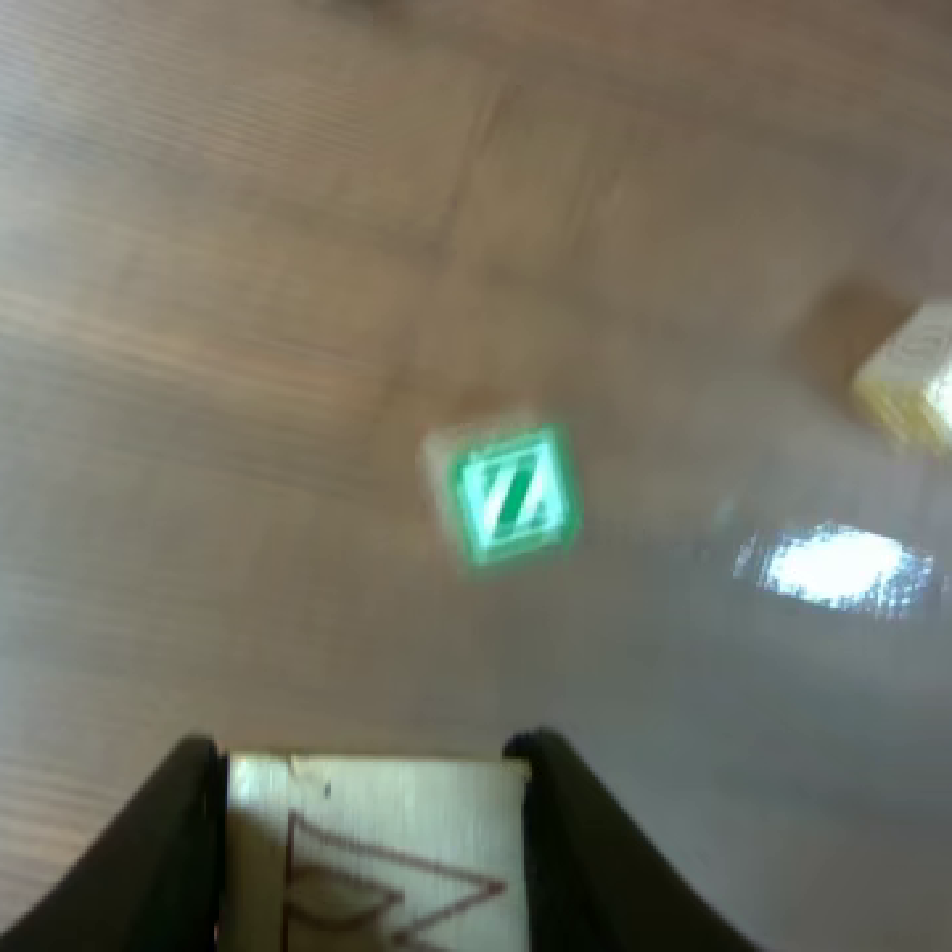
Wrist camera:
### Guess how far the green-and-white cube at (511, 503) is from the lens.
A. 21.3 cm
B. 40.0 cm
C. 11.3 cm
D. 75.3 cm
A. 21.3 cm

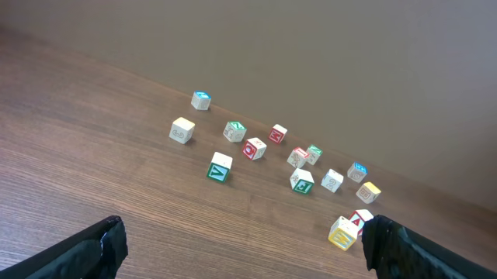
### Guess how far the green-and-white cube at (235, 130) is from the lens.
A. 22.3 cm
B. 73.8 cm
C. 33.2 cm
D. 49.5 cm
D. 49.5 cm

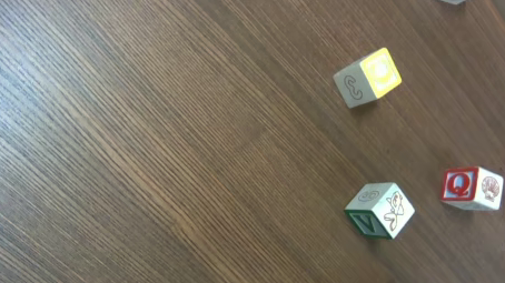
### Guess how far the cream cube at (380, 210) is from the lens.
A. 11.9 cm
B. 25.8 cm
B. 25.8 cm

